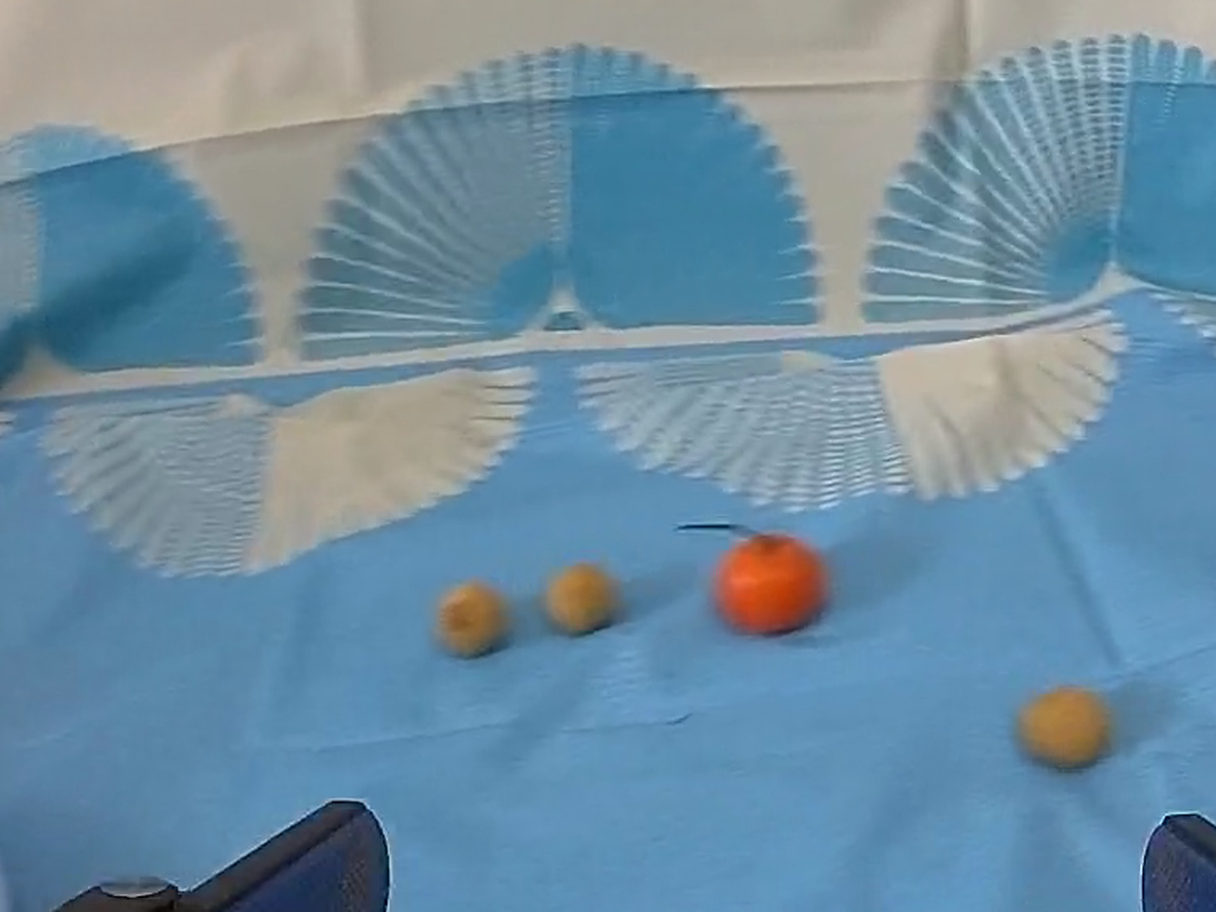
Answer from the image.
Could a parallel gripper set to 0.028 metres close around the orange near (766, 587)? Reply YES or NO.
NO
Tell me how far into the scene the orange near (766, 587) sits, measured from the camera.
42.3 centimetres
